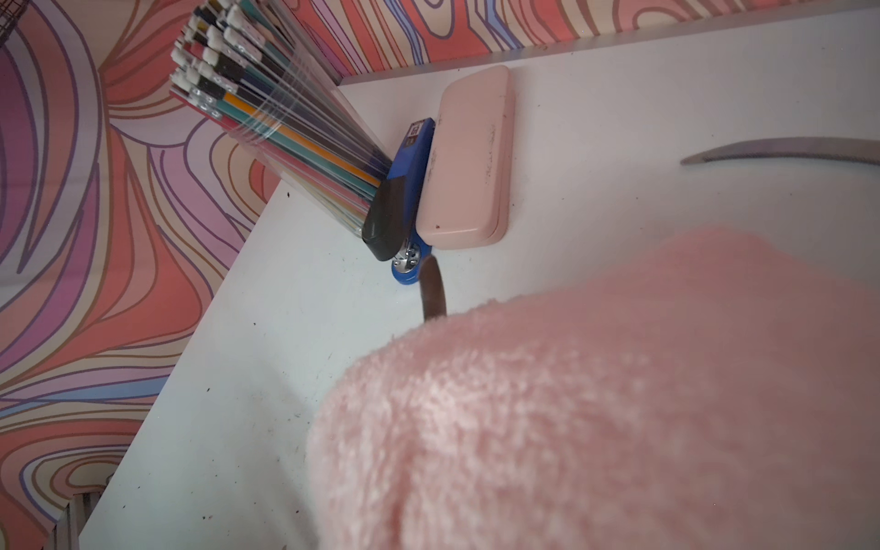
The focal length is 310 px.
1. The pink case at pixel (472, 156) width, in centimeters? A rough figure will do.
7 centimeters
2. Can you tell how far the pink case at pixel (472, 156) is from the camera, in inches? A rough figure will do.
10 inches
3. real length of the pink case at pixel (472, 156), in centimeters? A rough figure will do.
16 centimeters
